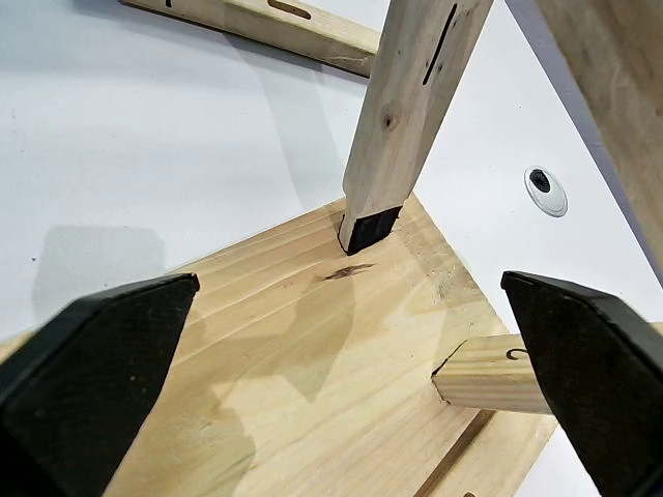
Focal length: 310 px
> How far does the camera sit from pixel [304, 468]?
5.5 in.
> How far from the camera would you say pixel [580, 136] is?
16.1 in.
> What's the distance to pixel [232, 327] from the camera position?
5.9 in.
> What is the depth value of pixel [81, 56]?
7.2 in.
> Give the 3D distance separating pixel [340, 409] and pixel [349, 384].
0.5 in.
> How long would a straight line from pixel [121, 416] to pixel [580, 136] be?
20.9 in.
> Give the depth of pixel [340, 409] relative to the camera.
6.0 in.
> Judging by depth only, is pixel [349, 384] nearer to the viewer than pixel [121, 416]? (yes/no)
No.
